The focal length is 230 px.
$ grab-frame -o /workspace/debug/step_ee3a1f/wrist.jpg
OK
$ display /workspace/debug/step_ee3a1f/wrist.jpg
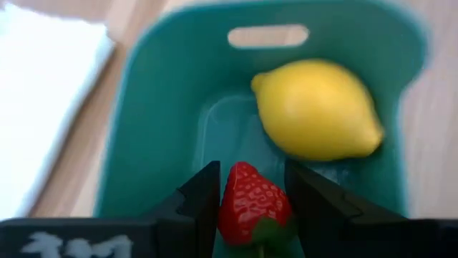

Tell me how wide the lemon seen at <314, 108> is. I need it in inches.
1.8
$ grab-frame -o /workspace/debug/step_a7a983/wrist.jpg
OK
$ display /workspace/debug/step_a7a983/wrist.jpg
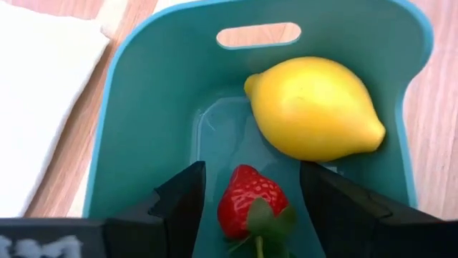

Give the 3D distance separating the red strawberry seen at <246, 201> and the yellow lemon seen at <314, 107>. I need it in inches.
1.8
